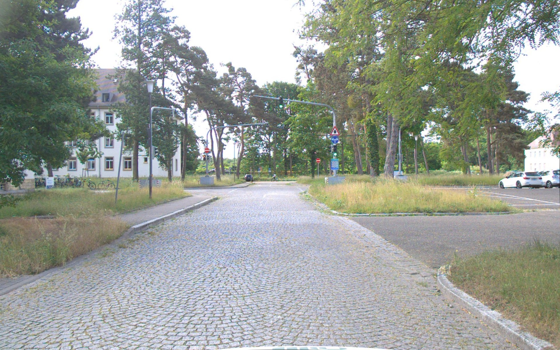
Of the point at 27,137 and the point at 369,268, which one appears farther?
the point at 27,137

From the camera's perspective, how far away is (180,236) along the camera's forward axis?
457 inches

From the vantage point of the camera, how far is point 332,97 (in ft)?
145

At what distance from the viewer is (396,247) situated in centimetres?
1000

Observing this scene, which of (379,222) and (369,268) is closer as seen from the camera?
(369,268)

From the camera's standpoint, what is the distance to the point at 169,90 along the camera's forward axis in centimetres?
5151

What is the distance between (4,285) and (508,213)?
1583 cm

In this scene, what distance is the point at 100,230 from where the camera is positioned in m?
10.7

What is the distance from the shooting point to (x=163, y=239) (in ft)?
36.3

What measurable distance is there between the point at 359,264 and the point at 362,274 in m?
0.78

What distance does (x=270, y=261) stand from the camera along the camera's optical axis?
807 centimetres

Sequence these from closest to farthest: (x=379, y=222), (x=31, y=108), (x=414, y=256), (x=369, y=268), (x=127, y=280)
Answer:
1. (x=127, y=280)
2. (x=369, y=268)
3. (x=414, y=256)
4. (x=31, y=108)
5. (x=379, y=222)

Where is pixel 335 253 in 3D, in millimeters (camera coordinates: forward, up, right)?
(9046, -1495, 984)

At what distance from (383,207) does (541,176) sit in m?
28.2

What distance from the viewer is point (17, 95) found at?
1014 centimetres

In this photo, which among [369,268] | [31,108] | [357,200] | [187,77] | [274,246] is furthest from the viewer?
[187,77]

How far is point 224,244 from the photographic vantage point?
400 inches

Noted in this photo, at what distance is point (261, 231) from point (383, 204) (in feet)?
24.4

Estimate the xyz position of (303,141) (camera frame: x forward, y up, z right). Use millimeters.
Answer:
(64581, 3971, 2577)

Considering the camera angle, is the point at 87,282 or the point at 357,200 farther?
the point at 357,200

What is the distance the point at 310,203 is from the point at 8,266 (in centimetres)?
1896

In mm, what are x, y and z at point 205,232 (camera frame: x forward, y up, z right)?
(12341, -1501, -2081)

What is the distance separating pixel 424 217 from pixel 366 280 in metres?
9.64
